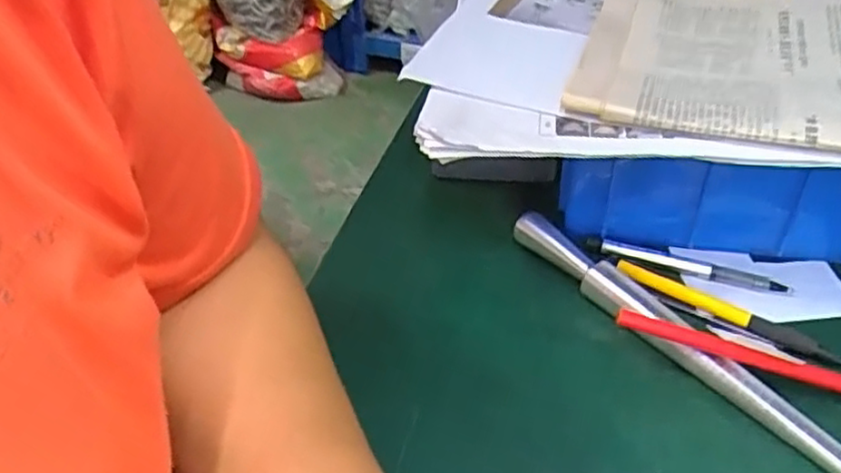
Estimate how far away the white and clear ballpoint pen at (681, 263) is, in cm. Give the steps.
Edges: (597, 245), (789, 290)
Actual span parallel to the image plane ≈ 12.3 cm
Span in pixels = sqrt((789 - 597)^2 + (290 - 245)^2) = 197 px
Focal length ≈ 700 px
Distance = focal length * actual span / span in pixels = 700 * 12.3 / 197 = 43.7 cm
